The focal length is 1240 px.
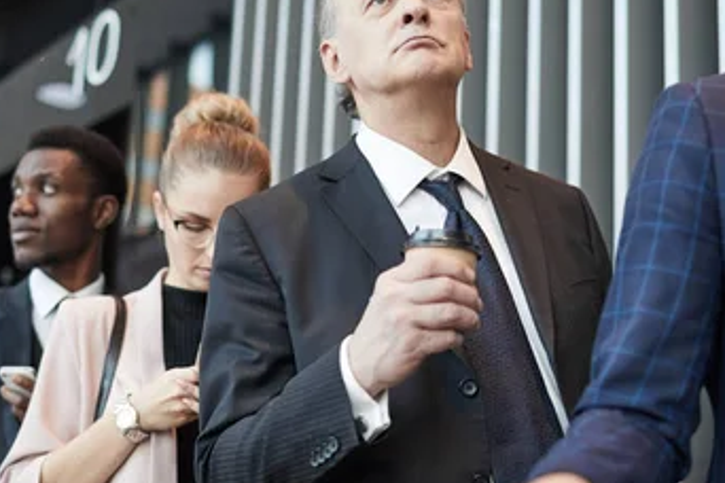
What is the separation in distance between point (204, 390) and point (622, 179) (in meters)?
1.21

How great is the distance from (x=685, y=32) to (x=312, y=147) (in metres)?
1.59

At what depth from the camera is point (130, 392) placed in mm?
2098

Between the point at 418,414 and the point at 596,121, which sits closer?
the point at 418,414

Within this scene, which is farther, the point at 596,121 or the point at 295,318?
the point at 596,121

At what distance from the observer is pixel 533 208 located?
1.76 m

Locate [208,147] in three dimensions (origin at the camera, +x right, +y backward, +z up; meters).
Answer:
(-0.28, -2.29, 0.17)

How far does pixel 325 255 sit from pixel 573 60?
127 cm

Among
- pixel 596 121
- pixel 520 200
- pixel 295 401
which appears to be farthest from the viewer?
pixel 596 121

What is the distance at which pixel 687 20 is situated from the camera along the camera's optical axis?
2.43m

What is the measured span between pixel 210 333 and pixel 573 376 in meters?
0.48

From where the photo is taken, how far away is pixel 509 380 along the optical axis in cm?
156

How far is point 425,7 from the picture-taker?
1.83m

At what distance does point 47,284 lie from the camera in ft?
8.96

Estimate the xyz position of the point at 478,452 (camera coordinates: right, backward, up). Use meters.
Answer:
(0.14, -1.48, -0.25)

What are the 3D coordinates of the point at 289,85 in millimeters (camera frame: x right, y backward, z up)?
(-230, -3974, 492)

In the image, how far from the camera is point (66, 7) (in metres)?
5.53

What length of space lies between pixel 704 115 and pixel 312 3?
2.87 metres

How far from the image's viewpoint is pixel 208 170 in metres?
2.25

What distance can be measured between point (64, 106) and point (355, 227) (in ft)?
12.3

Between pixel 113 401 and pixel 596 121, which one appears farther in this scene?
pixel 596 121

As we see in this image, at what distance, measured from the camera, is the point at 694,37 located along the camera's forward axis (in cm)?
243

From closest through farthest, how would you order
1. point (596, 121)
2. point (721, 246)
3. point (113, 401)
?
point (721, 246) < point (113, 401) < point (596, 121)
